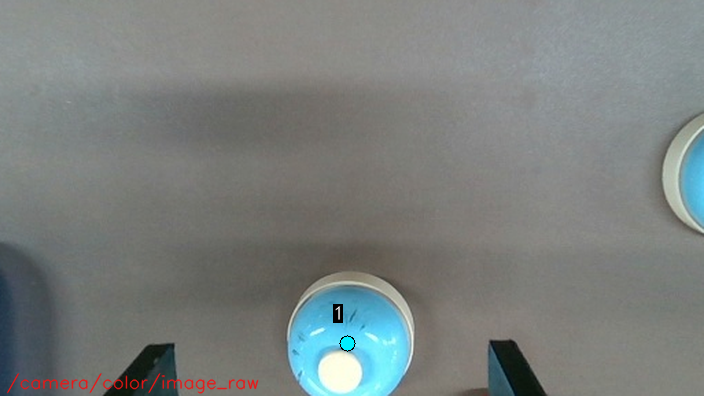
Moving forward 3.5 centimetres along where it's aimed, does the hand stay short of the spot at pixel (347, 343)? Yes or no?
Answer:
Yes.
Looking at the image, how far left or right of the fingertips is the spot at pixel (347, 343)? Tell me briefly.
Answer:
Best guess: 0.3 centimetres right.
